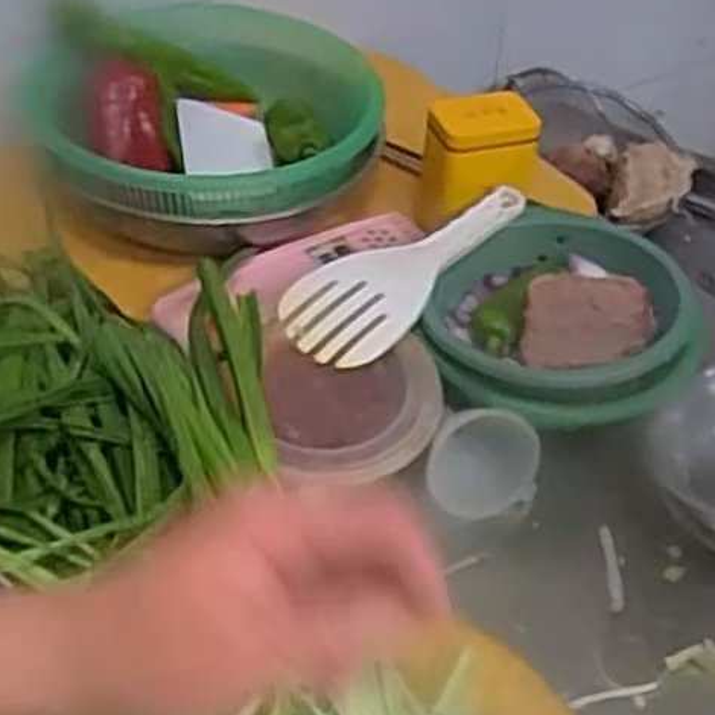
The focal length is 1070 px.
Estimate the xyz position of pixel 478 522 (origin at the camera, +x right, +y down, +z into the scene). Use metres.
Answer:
(0.089, 0.121, 0.795)

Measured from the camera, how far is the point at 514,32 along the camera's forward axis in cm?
146.2

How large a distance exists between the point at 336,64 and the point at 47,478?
1.768 ft

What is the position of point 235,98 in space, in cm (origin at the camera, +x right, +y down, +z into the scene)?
(-12.0, -25.3, 103.3)

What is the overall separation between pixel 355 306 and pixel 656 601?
0.297 metres

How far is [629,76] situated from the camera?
5.419 feet

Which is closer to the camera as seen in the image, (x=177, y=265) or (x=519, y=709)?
(x=519, y=709)

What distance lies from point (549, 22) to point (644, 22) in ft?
0.672

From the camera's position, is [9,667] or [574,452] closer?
[9,667]

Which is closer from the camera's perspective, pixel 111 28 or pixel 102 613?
pixel 102 613

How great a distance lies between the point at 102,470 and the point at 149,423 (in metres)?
0.041

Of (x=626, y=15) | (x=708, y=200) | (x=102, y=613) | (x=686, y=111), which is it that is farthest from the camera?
(x=686, y=111)

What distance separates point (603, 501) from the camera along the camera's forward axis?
2.600ft

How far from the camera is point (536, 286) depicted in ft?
2.588

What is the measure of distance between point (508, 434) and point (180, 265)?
1.043ft

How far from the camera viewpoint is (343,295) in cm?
80.0

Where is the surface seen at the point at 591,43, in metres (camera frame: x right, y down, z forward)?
(0.348, -0.468, 1.551)

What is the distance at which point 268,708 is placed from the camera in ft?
1.748

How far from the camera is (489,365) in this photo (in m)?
0.754

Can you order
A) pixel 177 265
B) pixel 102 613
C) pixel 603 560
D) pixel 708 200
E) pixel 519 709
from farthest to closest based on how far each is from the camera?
1. pixel 708 200
2. pixel 177 265
3. pixel 603 560
4. pixel 519 709
5. pixel 102 613

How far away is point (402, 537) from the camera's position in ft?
1.046

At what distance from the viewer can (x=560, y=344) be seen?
0.767 metres

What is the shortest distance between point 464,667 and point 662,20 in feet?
4.207
